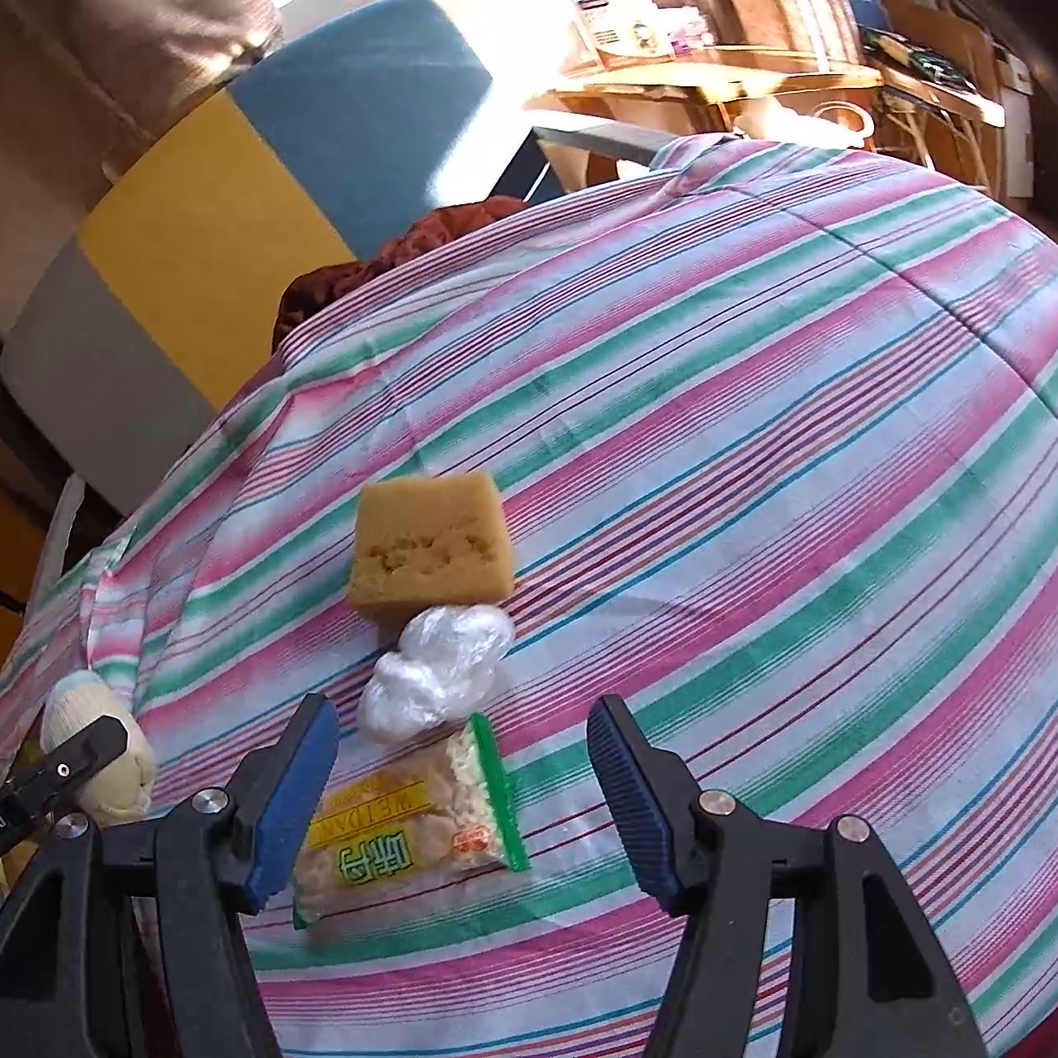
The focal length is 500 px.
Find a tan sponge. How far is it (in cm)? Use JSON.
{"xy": [433, 541], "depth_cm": 20.7}
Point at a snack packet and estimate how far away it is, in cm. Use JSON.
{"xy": [433, 810], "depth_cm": 15.9}
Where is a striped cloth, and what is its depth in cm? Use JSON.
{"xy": [790, 413], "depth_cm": 18.4}
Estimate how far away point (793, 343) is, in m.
0.197
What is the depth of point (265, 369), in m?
0.393
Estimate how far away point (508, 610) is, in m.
0.210
